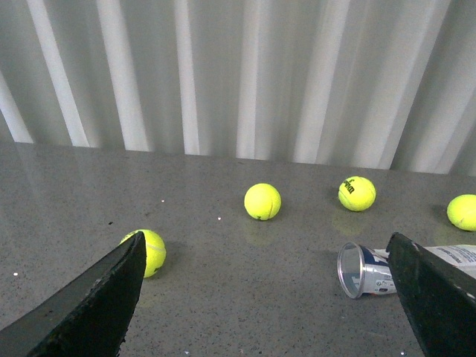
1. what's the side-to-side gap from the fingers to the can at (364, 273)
0.16 metres to the right, more or less.
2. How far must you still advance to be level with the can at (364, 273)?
0.19 metres or so.
